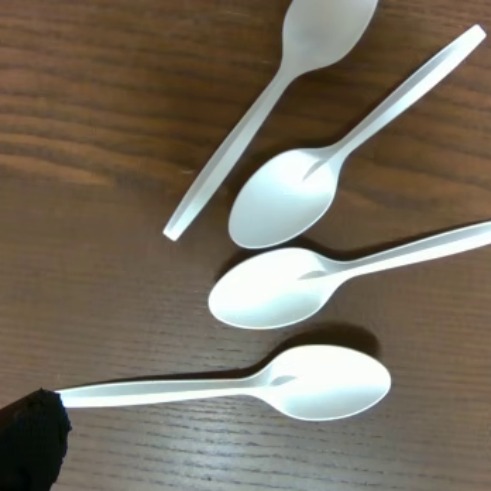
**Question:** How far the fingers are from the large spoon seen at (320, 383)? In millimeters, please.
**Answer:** 135

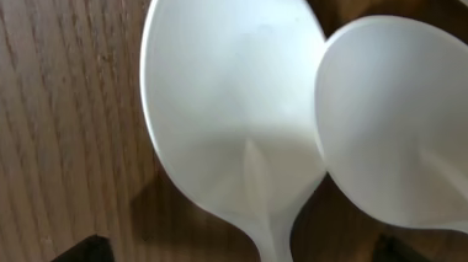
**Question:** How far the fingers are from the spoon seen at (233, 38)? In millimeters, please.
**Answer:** 52

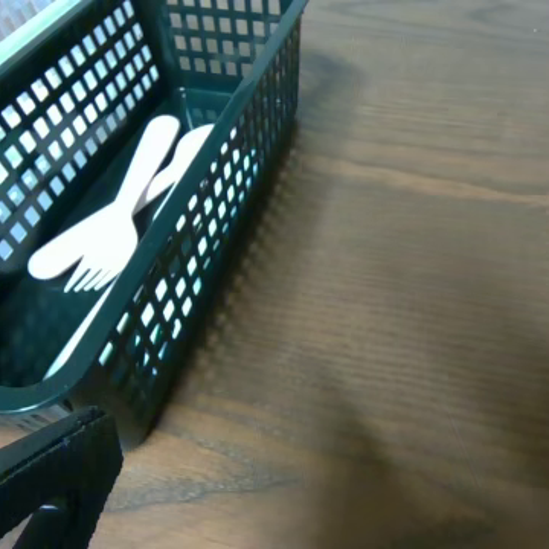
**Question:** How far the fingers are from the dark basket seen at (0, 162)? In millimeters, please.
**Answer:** 241

